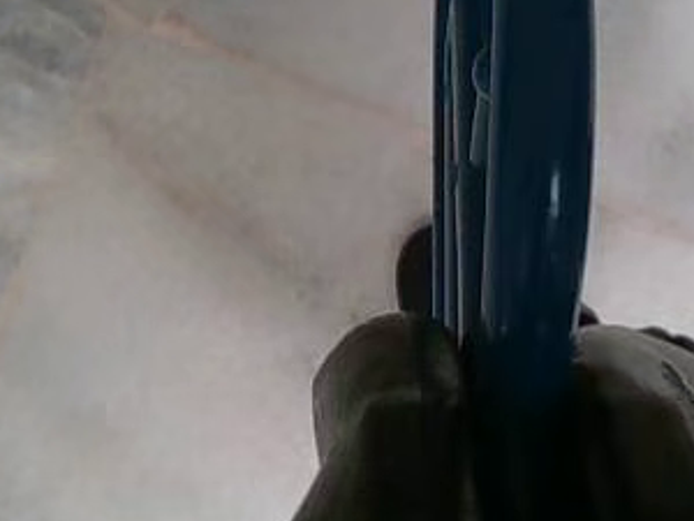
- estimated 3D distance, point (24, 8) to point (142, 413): 273 mm.
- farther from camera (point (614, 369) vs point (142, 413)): Point (142, 413).
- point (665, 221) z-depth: 602 mm.
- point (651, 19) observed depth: 582 mm.
